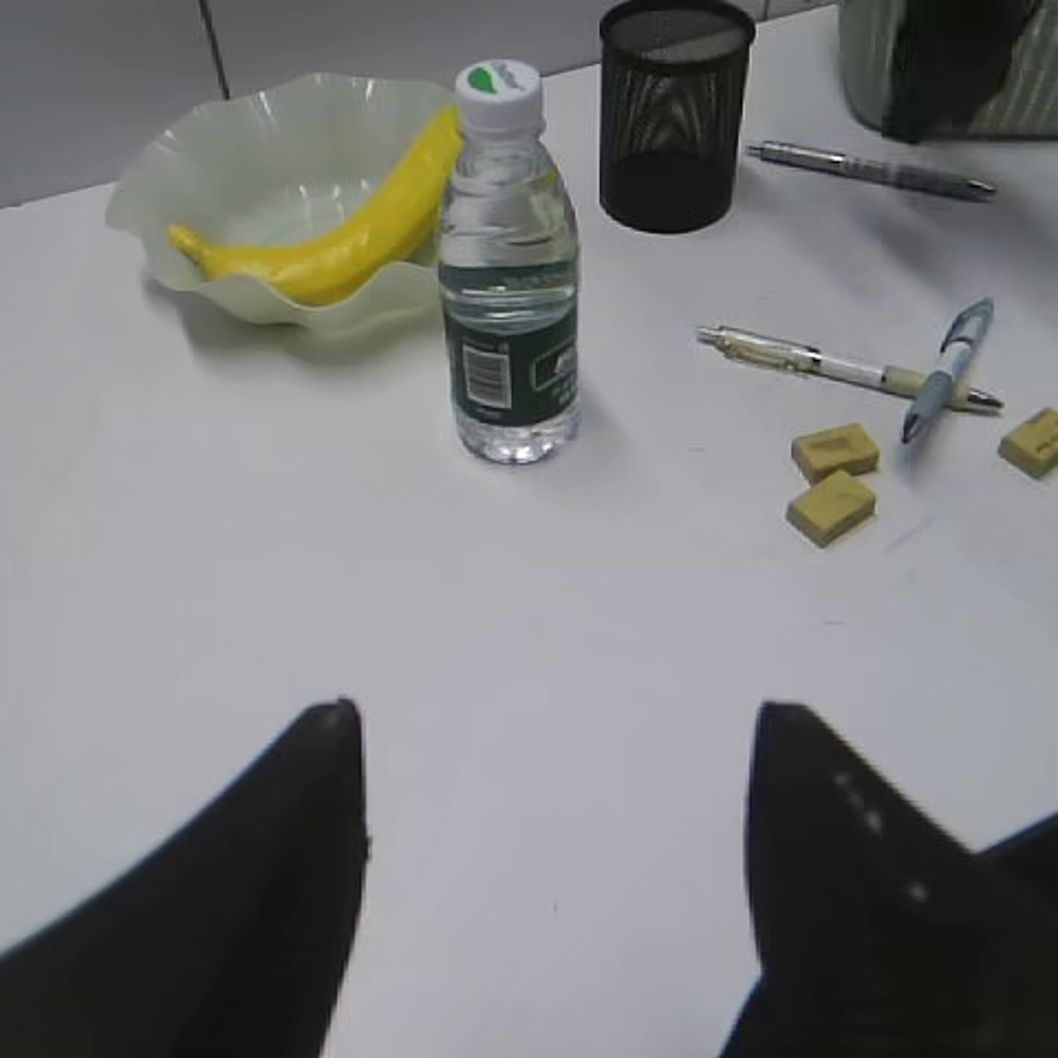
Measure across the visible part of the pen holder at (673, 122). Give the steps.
Actual size ≈ 7.6 cm
Edge pixels: (600, 116), (741, 116)
Size in pixels = 741 - 600 = 141 px
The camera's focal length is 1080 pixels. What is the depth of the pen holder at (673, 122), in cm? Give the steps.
Depth = focal length · actual size / size in pixels = 1080 · 7.6 / 141 = 58.2 cm
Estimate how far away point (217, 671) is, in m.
0.420
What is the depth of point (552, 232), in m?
0.416
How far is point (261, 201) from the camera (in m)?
0.637
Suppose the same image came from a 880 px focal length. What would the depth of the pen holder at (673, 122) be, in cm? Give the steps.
Depth = focal length · actual size / size in pixels = 880 · 7.6 / 141 = 47.4 cm
